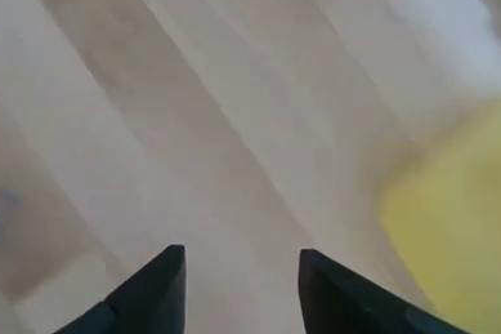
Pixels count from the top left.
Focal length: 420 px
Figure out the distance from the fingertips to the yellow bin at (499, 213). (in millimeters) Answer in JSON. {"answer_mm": 229}
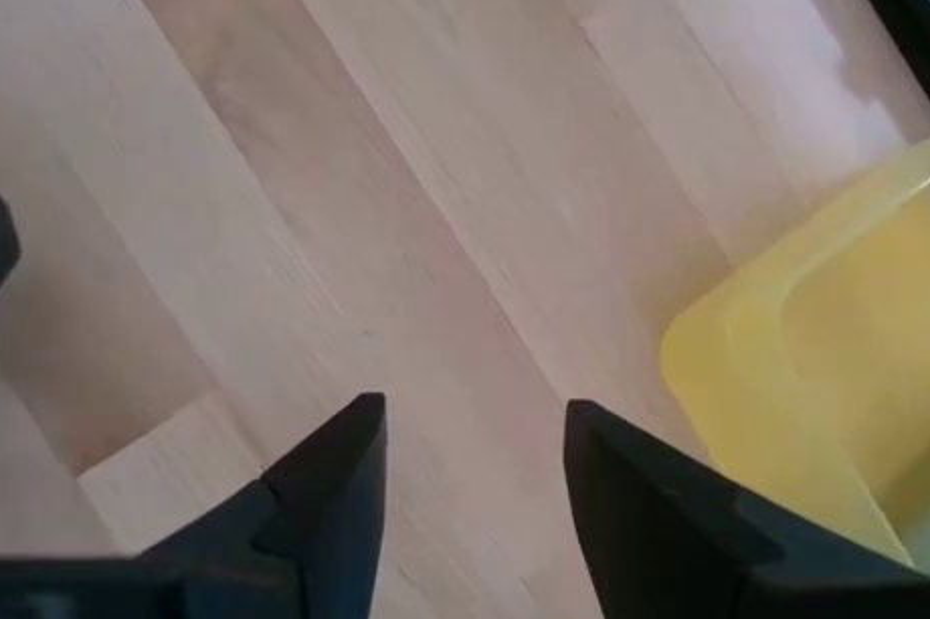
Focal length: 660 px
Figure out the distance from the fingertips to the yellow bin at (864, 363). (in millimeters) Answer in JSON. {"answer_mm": 233}
